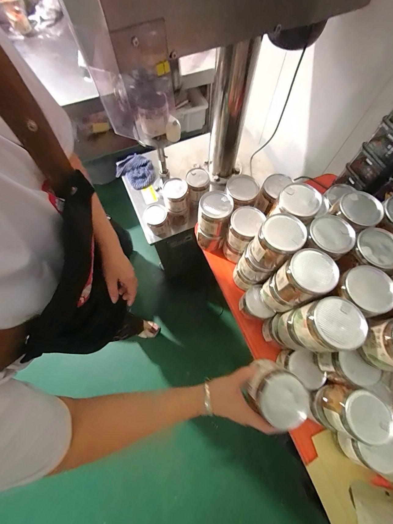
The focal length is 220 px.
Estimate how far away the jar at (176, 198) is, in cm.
76.0
